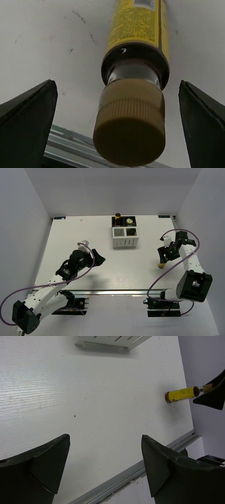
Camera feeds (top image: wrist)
Input: Need to know: does aligning with the bright yellow condiment bottle located at x=138, y=27 require a leftward move of the jaws? Reply YES or NO.
Output: NO
Input: would 40 millimeters of forward travel leave the gripper short of the bright yellow condiment bottle located at x=138, y=27
Reply YES or NO.
Output: NO
